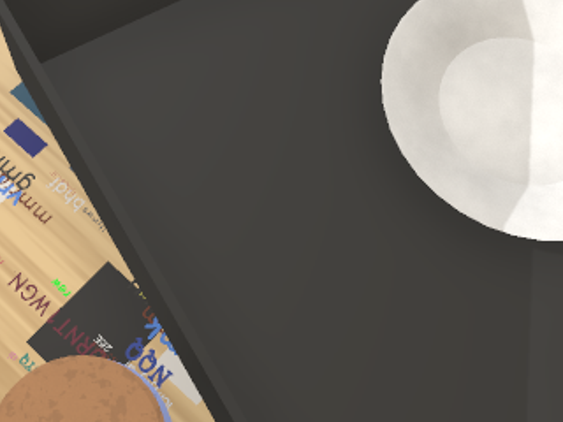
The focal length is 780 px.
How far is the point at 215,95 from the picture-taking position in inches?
17.65

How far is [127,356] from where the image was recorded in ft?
1.289

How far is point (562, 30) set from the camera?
483 millimetres

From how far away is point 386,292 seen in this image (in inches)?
16.53

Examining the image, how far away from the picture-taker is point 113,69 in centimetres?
44.6
